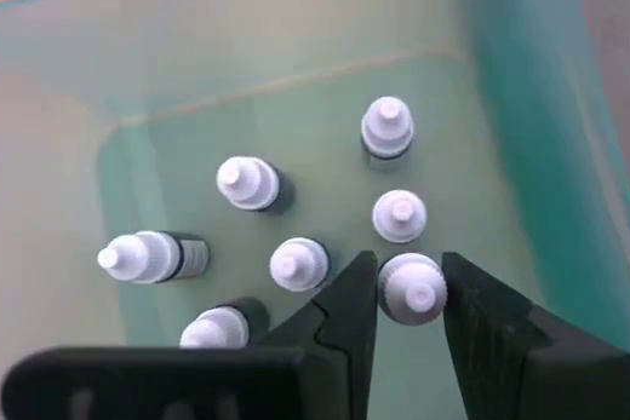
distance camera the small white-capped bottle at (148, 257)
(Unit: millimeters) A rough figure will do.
120 mm
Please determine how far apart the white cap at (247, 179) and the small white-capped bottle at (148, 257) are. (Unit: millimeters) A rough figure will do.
39 mm
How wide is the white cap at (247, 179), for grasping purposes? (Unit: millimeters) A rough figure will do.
19 mm
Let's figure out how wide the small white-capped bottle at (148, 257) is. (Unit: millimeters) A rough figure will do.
16 mm
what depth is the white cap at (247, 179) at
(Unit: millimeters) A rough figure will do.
118 mm
